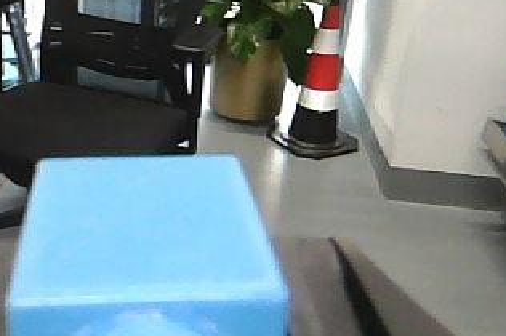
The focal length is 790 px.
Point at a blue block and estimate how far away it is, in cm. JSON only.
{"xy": [149, 292], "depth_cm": 8.2}
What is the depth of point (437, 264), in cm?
206.5
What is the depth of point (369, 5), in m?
2.71
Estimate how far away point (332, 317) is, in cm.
9.1
